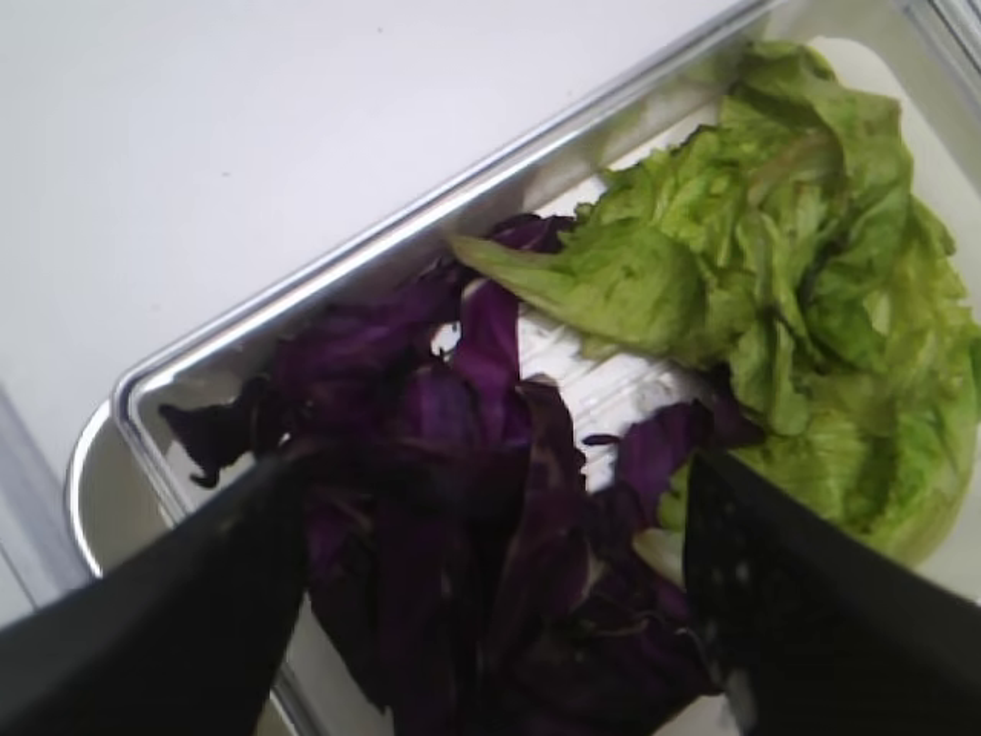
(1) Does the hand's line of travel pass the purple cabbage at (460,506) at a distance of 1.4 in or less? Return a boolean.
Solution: true
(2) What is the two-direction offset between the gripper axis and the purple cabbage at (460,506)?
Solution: left by 0.7 cm, down by 2.2 cm
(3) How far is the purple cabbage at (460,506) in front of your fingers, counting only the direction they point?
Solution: 3.2 cm
